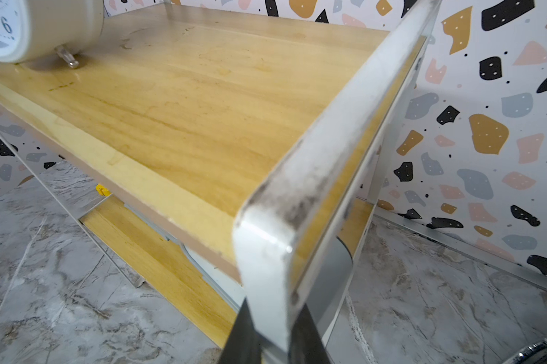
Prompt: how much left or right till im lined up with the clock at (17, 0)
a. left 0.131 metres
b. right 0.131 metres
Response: a. left 0.131 metres

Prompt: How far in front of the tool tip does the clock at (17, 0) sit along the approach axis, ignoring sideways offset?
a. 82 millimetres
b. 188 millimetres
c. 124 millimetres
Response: a. 82 millimetres

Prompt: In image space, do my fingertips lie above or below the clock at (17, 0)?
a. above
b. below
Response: b. below

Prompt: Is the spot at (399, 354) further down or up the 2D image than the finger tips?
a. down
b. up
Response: a. down

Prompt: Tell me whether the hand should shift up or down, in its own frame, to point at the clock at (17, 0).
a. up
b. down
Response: a. up

